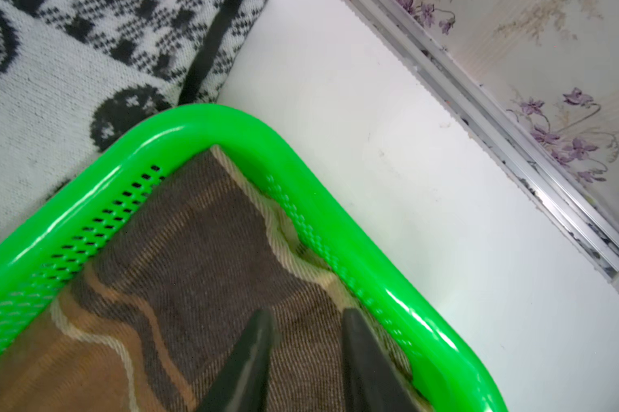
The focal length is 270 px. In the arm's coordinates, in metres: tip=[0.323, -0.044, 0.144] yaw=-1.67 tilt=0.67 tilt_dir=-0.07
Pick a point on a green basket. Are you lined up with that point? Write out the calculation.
Green basket: at (146, 159)
Spot straight below the gripper: (305, 282)
Error right in the image ≈ -0.091 m
Error up in the image ≈ 0.066 m
Image right, in the arm's axes = (cos(yaw), sin(yaw)) = (cos(-1.67), sin(-1.67)) = (-0.099, -0.995)
Image up, in the arm's axes = (-sin(yaw), cos(yaw)) = (0.995, -0.099)
Move = error right × image right + error up × image up = -0.091 × (-0.099, -0.995) + 0.066 × (0.995, -0.099) = (0.075, 0.084) m
Goal = tip + move = (0.323, -0.044) + (0.075, 0.084) = (0.398, 0.040) m
Length of the move = √(0.075² + 0.084²) = 0.113 m
Lined up (within 0.02 m)? 0.113 ≥ 0.02, so no
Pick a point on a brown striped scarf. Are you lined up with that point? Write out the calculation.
Brown striped scarf: at (127, 346)
Spot straight below the gripper: (305, 282)
Error right in the image ≈ -0.119 m
Error up in the image ≈ -0.043 m
Image right, in the arm's axes = (cos(yaw), sin(yaw)) = (cos(-1.67), sin(-1.67)) = (-0.099, -0.995)
Image up, in the arm's axes = (-sin(yaw), cos(yaw)) = (0.995, -0.099)
Move = error right × image right + error up × image up = -0.119 × (-0.099, -0.995) + (-0.043) × (0.995, -0.099) = (-0.031, 0.123) m
Goal = tip + move = (0.323, -0.044) + (-0.031, 0.123) = (0.292, 0.079) m
Length of the move = √((-0.031)² + 0.123²) = 0.127 m
Lined up (within 0.02 m)? 0.127 ≥ 0.02, so no
